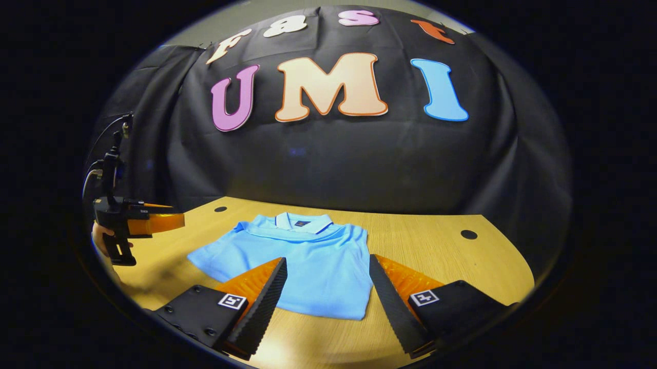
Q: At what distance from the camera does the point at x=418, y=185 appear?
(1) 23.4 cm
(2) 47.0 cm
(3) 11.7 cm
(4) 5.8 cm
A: 2
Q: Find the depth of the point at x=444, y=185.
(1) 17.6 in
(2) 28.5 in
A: 1
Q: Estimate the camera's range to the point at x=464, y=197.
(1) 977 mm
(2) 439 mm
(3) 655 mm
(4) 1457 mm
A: 2
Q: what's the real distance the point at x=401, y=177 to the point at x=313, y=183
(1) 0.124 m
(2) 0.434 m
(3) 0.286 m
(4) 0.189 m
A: 3
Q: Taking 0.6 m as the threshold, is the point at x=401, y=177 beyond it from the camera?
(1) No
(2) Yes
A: 1
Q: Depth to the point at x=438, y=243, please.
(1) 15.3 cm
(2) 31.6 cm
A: 2
